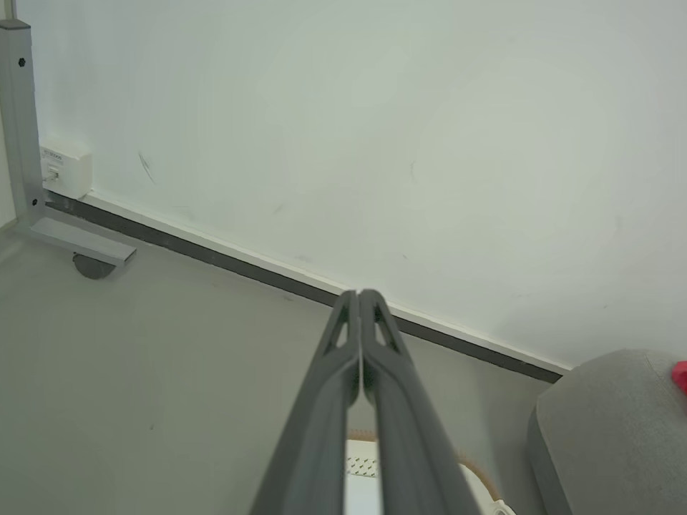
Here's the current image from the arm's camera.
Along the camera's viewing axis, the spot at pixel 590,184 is 63 centimetres out.
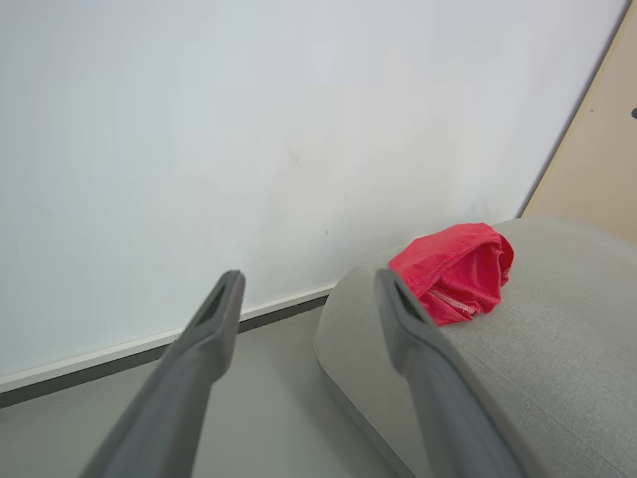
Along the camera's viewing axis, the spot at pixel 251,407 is 64 centimetres out.
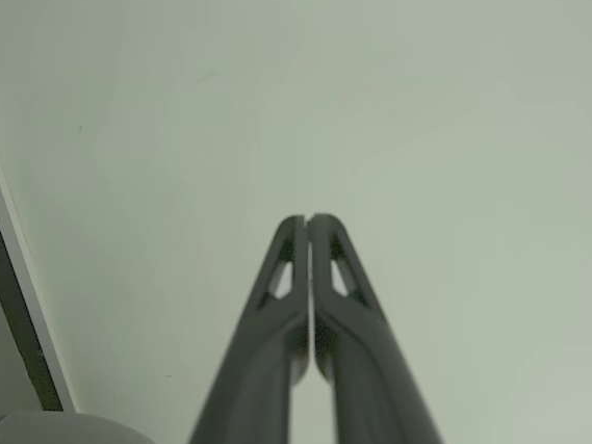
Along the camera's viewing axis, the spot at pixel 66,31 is 60 centimetres out.
